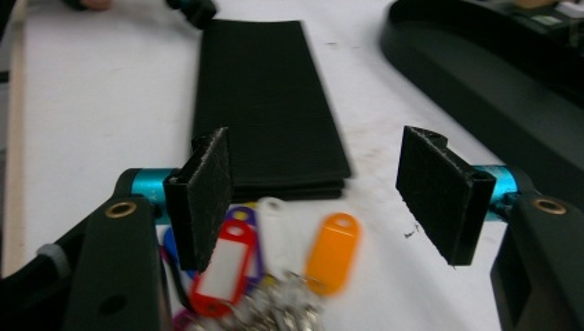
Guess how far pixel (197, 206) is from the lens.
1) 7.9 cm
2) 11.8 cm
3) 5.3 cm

1)

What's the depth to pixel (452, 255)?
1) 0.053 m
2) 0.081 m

2)

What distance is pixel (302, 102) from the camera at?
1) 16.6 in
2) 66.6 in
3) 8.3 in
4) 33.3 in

3)

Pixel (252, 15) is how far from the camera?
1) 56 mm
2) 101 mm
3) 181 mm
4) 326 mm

4)

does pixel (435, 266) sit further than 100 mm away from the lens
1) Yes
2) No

1)

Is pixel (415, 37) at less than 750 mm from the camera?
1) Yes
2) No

1)

